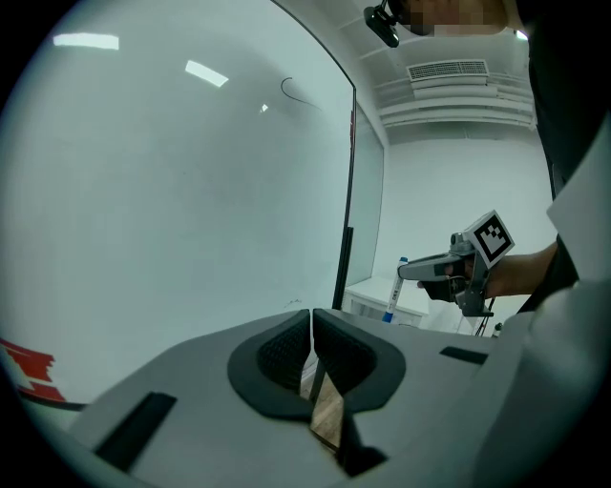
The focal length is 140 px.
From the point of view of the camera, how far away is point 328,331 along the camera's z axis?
0.082 m

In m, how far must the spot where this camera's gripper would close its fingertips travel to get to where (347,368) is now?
0.050

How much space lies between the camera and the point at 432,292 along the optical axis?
0.209 m

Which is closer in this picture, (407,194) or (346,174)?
(346,174)

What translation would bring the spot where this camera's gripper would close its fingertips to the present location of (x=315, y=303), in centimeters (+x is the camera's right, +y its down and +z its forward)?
(1.3, 10.0, 23.2)

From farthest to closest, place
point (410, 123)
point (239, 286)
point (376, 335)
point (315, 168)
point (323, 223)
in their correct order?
1. point (410, 123)
2. point (323, 223)
3. point (315, 168)
4. point (239, 286)
5. point (376, 335)

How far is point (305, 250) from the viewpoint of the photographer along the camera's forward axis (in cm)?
29.0

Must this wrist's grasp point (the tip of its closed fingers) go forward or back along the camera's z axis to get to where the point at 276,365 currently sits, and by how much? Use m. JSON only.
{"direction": "back", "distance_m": 0.045}

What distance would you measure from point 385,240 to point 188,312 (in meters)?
1.809

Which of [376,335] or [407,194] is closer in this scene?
[376,335]

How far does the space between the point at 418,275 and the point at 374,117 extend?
1.943 metres

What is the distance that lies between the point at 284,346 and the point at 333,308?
37.8 centimetres

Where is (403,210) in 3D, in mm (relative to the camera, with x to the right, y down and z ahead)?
(1129, -380, 1492)

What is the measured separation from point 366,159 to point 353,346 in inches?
58.34

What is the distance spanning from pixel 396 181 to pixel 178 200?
2.028m

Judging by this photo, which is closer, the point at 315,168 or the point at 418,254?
the point at 315,168

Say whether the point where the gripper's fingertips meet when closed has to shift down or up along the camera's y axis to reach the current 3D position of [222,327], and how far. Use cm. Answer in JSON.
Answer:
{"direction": "down", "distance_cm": 7.2}

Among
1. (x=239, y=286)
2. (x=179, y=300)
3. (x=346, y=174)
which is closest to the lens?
(x=179, y=300)

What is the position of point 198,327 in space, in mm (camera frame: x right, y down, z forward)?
(-146, 114, 149)

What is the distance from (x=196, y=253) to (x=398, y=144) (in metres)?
2.363

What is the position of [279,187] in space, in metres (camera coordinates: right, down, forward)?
(-0.046, -0.090, 0.224)

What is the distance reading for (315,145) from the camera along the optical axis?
273mm

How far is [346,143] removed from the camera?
365mm

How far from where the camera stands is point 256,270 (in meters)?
0.212

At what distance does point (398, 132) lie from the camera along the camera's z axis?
1.518m

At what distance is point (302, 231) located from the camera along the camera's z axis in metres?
0.277

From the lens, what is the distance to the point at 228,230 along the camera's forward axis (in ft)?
0.570
